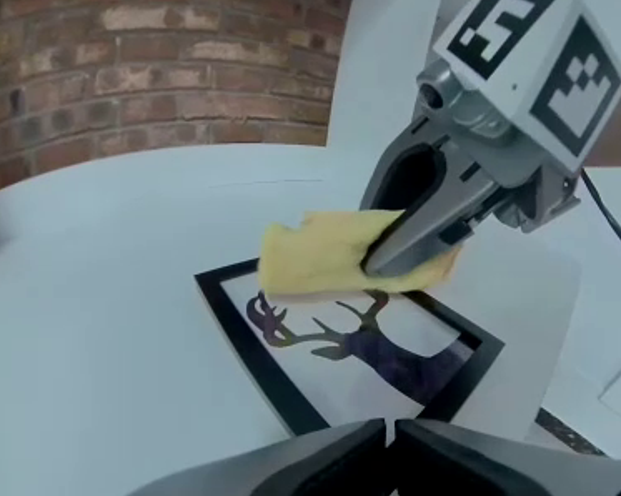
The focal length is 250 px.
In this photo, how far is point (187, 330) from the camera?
0.160 meters

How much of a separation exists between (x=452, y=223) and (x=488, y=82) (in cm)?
7.5

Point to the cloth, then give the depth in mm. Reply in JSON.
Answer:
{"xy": [312, 257], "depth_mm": 159}

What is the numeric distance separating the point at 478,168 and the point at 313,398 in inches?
5.88

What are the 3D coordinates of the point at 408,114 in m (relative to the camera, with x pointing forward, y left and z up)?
(0.403, -0.156, 0.241)

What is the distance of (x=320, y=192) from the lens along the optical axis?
1.711 feet

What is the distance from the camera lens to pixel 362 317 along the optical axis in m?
0.172

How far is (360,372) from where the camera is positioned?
12.7cm

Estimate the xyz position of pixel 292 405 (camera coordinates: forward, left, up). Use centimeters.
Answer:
(10.9, 1.2, -7.4)

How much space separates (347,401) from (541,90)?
166mm

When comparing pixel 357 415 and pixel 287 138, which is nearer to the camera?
pixel 357 415

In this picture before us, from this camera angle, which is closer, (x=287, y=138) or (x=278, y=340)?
(x=278, y=340)

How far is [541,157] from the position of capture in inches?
3.26

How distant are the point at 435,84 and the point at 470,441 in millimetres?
175

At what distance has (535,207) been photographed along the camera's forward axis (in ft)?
0.354

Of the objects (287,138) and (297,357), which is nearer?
(297,357)

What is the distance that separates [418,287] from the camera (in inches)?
7.09

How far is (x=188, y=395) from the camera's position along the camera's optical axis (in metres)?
0.117
